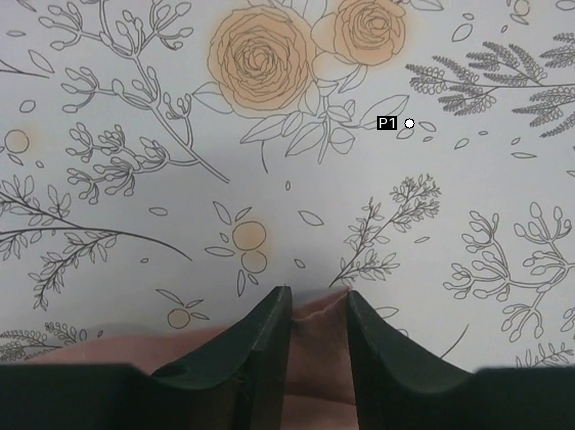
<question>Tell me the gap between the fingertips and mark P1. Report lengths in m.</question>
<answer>0.074</answer>
